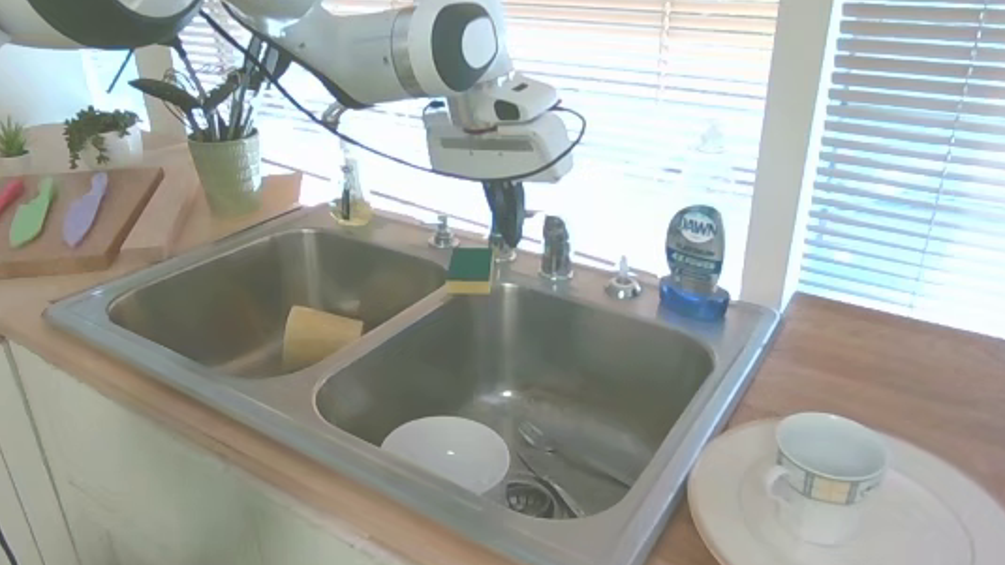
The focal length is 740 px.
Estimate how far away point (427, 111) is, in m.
0.92
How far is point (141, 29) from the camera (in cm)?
38.3
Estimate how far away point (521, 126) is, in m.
0.80
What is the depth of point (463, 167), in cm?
90.7
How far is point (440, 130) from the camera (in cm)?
89.9
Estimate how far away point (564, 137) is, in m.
0.82
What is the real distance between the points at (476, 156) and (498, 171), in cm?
3.5
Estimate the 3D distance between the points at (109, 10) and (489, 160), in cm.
54.4
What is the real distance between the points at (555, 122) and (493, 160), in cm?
9.3
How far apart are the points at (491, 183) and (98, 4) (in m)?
0.58
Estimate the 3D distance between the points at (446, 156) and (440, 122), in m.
0.04
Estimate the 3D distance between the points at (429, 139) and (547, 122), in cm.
17.8
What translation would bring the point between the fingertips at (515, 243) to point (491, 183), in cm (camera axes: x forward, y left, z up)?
-4.0, 3.2, 7.2
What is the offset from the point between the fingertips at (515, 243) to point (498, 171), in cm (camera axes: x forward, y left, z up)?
-6.8, 2.4, 8.2
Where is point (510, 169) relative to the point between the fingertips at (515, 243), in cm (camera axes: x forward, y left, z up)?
-8.1, 1.1, 8.2
